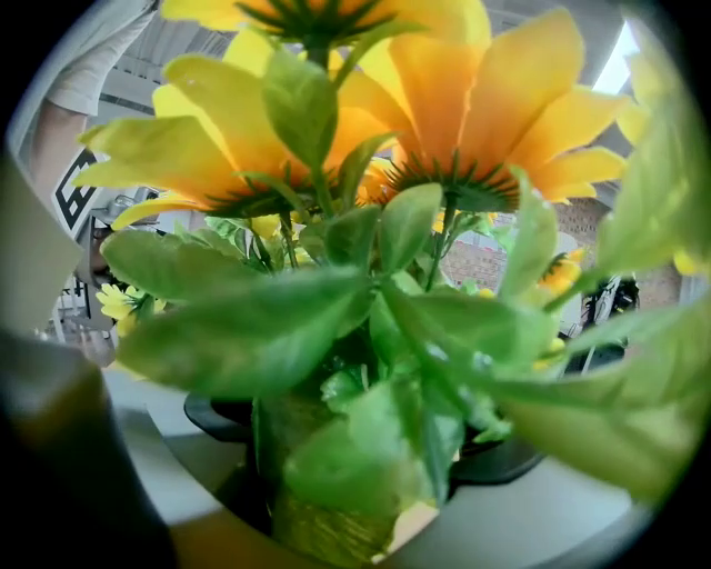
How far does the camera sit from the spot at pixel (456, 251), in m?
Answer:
1.650 m
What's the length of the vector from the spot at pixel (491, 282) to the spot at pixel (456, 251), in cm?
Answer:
51.1 cm
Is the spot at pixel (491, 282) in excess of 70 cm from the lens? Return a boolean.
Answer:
True
